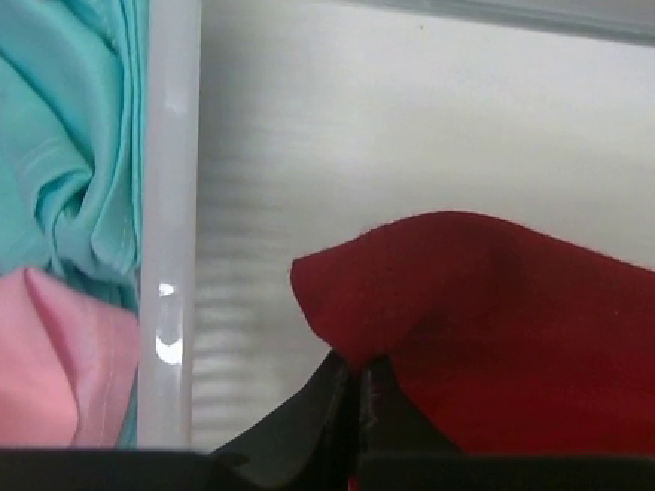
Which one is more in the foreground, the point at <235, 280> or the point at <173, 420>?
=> Looks like the point at <173, 420>.
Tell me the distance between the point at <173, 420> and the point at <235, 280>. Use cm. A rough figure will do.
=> The distance is about 11 cm.
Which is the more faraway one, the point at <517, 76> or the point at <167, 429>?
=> the point at <517, 76>
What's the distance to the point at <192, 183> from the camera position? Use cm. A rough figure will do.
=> It's about 17 cm away.
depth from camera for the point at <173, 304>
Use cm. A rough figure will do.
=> The camera is 16 cm from the point at <173, 304>.
